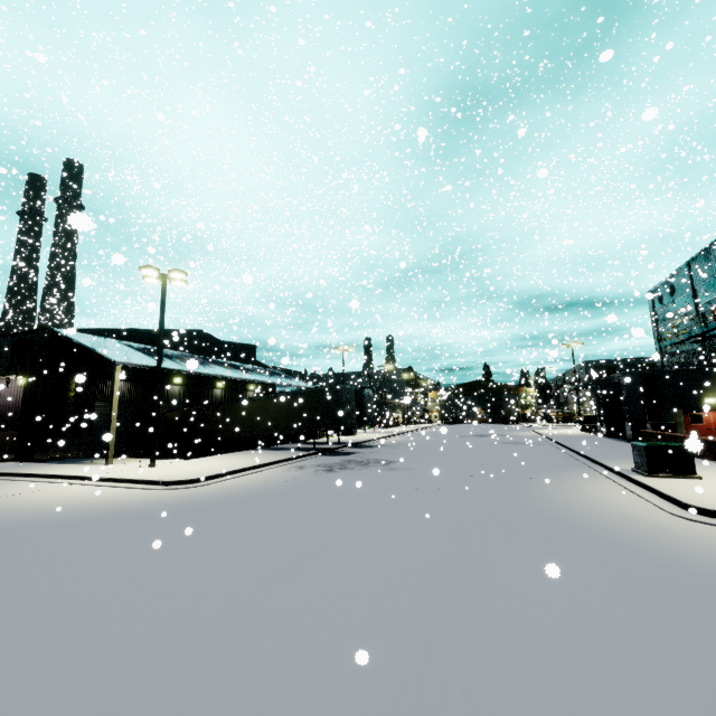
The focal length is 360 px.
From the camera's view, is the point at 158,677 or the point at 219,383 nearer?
the point at 158,677

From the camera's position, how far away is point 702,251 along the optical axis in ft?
95.6

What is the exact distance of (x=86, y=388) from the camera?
23.5m

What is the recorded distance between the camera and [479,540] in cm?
730

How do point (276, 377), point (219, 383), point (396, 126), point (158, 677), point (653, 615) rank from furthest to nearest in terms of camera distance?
point (276, 377), point (219, 383), point (396, 126), point (653, 615), point (158, 677)

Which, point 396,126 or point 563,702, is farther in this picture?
point 396,126

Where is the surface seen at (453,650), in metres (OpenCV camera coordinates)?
(1.05, 3.22, 3.94)

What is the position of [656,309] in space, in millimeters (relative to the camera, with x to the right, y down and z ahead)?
(31725, -5178, 38094)

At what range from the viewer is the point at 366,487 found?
42.4ft

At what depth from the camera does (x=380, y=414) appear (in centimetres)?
7206

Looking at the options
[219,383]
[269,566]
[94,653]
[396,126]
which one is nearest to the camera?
[94,653]

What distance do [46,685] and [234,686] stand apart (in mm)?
1888

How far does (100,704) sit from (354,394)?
2239 cm

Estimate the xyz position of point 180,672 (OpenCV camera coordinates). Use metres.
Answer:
(-1.83, 3.24, 3.69)

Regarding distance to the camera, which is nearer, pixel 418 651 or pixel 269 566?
pixel 418 651

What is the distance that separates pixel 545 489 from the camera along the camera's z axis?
12.0 meters

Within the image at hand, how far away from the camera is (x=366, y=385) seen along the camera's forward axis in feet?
235

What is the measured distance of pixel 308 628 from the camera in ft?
14.4

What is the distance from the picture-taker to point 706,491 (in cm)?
1002

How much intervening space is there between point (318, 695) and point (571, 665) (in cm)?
258

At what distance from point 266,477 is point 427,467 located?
25.0 ft

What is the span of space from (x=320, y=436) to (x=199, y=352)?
15979 mm

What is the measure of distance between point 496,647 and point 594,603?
188 cm
